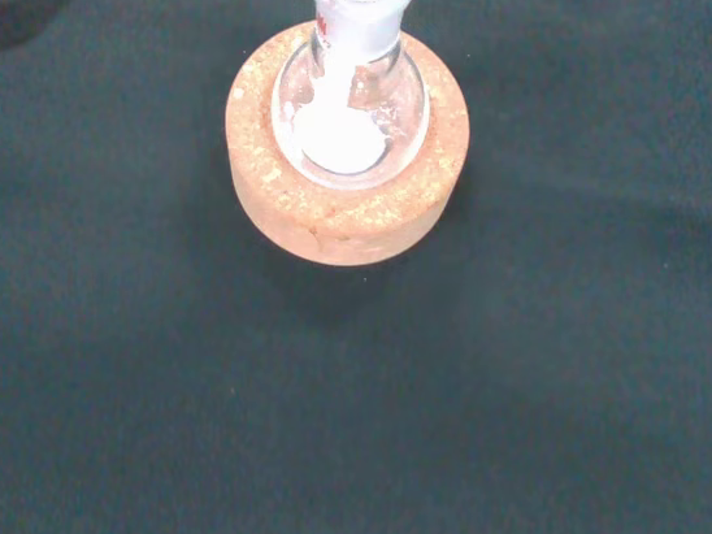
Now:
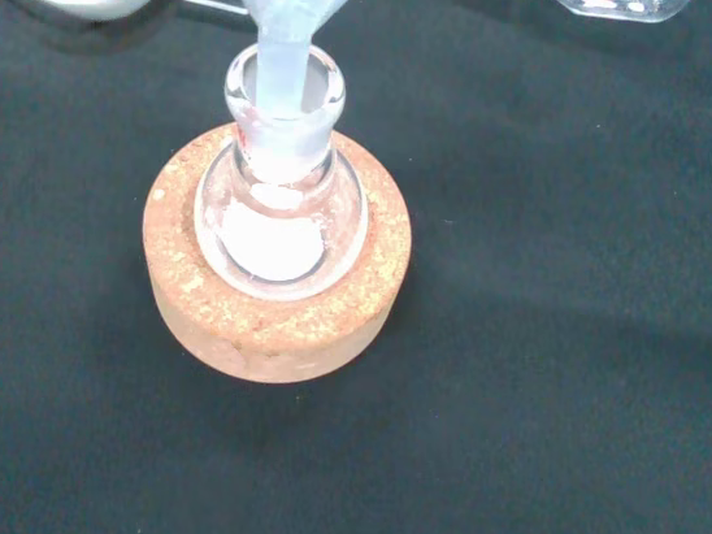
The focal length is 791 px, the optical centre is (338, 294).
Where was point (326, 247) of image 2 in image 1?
[390, 141]
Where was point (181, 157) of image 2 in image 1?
[256, 58]
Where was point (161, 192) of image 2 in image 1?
[241, 91]
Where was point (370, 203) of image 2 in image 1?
[432, 98]
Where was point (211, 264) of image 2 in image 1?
[287, 157]
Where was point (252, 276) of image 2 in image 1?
[324, 168]
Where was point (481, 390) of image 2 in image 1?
[532, 272]
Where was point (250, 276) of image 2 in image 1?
[322, 168]
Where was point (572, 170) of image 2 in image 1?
[626, 63]
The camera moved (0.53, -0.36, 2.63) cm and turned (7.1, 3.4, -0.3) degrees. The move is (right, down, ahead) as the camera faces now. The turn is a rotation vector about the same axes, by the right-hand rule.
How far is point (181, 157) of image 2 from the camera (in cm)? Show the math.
In image 1: (256, 58)
Lens distortion: small
Without the rotation = (256, 58) rotated by (-7.1, -3.4, 0.3) degrees = (212, 160)
Parallax in x = 212 - 181 = 31 px
Pixels from centre = 212 - 338 = -126 px
Depth = (focal length * move right - pixels from centre * move ahead) / parallax = (791 * 0.53 - (-126) * 2.63) / 31 = (419.23 - (-331.38)) / 31 = 750.61 / 31 = 24.2 cm
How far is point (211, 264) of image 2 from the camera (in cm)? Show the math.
In image 1: (287, 157)
Lens distortion: small
Without the rotation = (287, 157) rotated by (-7.1, -3.4, 0.3) degrees = (241, 256)
Parallax in x = 241 - 211 = 30 px
Pixels from centre = 241 - 338 = -97 px
Depth = (focal length * move right - pixels from centre * move ahead) / parallax = (791 * 0.53 - (-97) * 2.63) / 30 = (419.23 - (-255.11)) / 30 = 674.34 / 30 = 22.5 cm
